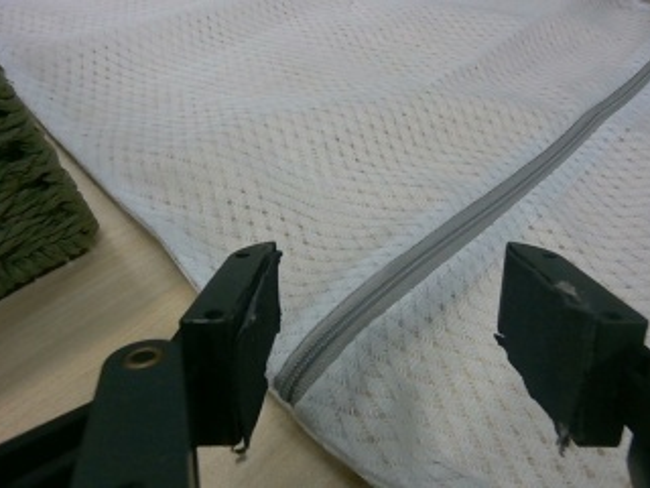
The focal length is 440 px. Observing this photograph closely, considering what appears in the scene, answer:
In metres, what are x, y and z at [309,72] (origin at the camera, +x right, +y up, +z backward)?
(-0.008, 0.091, -0.235)

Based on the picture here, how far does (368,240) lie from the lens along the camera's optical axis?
16.1cm

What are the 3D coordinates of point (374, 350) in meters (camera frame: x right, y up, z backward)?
(0.015, -0.032, -0.132)

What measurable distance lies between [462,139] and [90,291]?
16.3 cm

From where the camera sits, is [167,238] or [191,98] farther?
[191,98]

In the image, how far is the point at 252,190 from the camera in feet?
0.584

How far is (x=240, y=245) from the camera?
16.0 cm

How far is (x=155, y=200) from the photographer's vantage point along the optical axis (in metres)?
0.173

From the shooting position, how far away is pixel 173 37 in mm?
260

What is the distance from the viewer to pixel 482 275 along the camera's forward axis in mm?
151

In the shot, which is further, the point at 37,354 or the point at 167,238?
the point at 167,238

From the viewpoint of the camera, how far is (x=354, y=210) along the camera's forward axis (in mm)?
171

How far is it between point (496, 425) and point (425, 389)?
0.021 metres

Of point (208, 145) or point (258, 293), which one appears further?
point (208, 145)

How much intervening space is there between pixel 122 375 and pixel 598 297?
0.247 ft

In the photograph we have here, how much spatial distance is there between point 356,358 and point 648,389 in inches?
3.17

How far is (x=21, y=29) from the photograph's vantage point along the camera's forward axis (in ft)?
0.876
